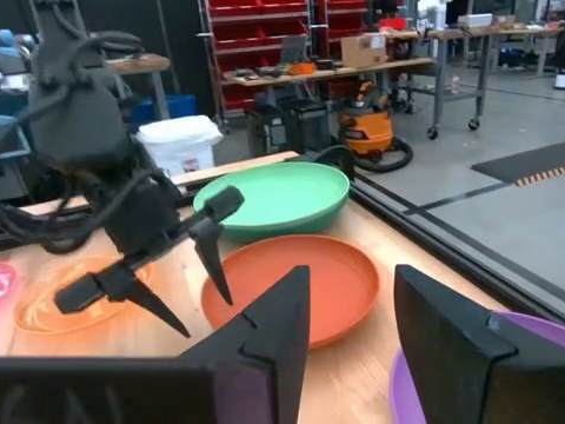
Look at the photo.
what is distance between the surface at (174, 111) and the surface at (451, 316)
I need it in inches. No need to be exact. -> Roughly 150 inches.
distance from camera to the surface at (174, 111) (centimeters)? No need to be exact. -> Roughly 362 centimeters.
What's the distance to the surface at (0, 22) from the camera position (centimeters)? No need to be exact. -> Roughly 324 centimeters.
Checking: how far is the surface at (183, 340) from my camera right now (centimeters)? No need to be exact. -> Roughly 40 centimeters.
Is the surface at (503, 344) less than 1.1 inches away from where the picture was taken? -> No.
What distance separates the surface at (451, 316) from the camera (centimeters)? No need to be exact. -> Roughly 7 centimeters.
